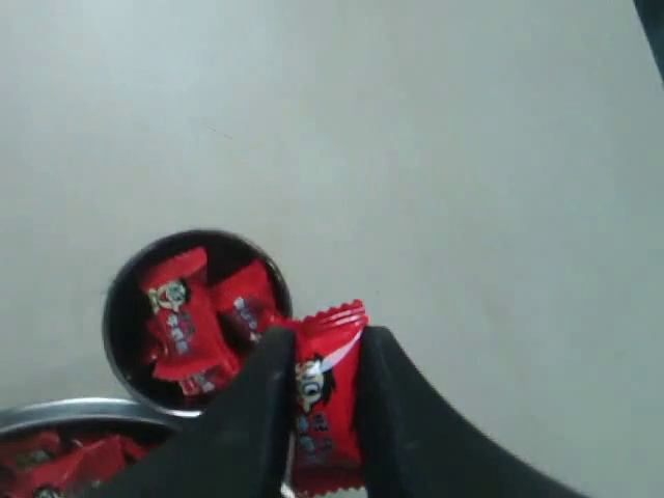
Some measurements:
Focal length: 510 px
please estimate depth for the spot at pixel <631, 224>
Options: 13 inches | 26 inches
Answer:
13 inches
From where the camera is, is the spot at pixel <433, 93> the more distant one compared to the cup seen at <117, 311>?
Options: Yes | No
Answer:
Yes
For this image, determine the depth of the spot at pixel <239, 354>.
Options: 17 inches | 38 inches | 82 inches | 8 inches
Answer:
8 inches
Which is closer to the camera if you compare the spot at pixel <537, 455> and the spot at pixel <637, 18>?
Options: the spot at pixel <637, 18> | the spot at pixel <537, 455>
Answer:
the spot at pixel <537, 455>
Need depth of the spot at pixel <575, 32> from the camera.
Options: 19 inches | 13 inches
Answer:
13 inches
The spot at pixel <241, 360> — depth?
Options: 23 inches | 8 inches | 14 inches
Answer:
8 inches
